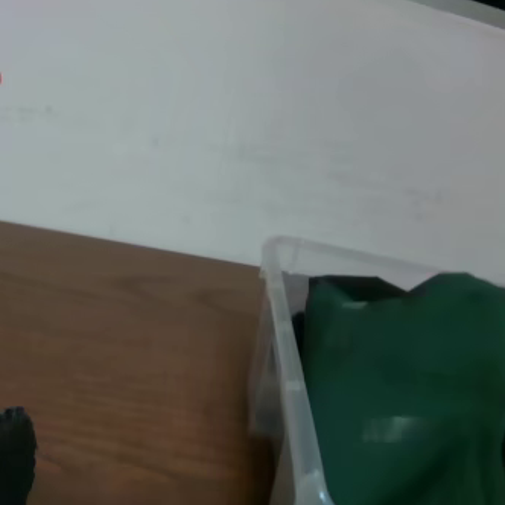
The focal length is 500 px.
how far left or right do the fingers have to go to be in line with the container located at x=297, y=259
Measure in cm. right by 3.1 cm
Looking at this photo, what's the depth of the container located at x=297, y=259 (cm)? 41.2 cm
